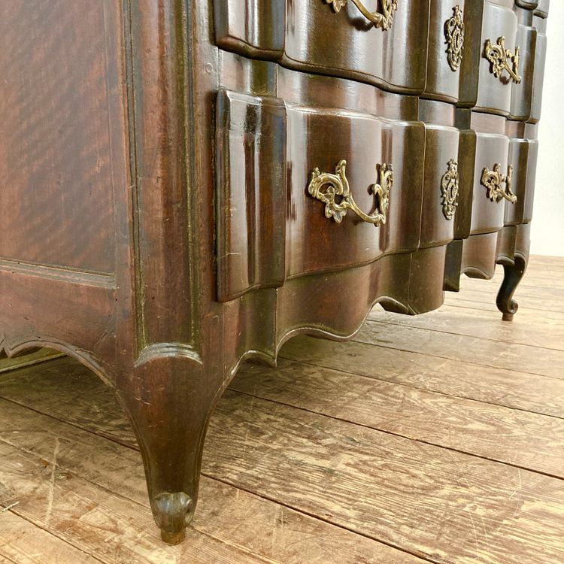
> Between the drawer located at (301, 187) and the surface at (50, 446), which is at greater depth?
the surface at (50, 446)
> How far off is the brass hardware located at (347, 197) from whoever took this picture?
about 108.6 centimetres
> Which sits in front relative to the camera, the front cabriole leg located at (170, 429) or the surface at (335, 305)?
the front cabriole leg located at (170, 429)
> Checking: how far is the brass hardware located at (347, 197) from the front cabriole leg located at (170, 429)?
about 34.7 centimetres
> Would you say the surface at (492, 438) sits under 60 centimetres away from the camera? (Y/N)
N
